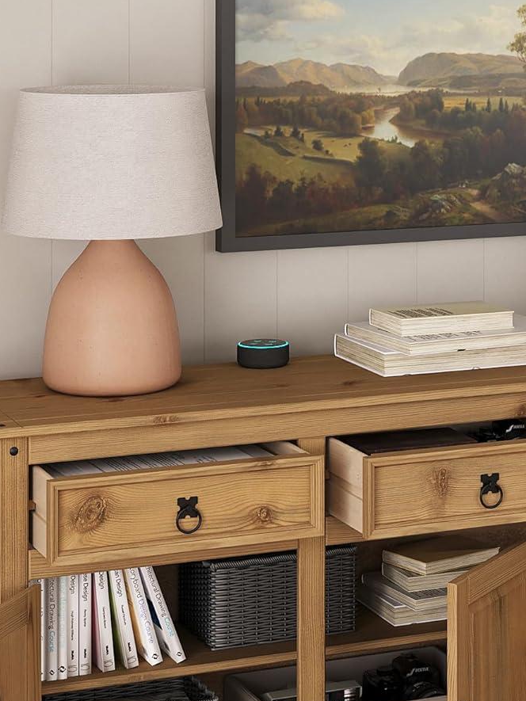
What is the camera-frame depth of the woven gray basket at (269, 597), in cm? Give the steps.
Opposite edges: (179, 610), (356, 588)
True span across the line of sight: about 31.8 cm
Span in pixels = sqrt((356 - 179)^2 + (610 - 588)^2) = 178 px
Focal length: about 1660 px
Distance = focal length * true span / span in pixels = 1660 * 31.8 / 178 = 296.6 cm
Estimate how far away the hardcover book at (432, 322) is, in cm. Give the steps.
Opposite edges: (371, 326), (513, 314)
True span across the line of sight: about 25.4 cm
Span in pixels = sqrt((513 - 371)^2 + (326 - 314)^2) = 143 px
Distance = focal length * true span / span in pixels = 1660 * 25.4 / 143 = 294.9 cm
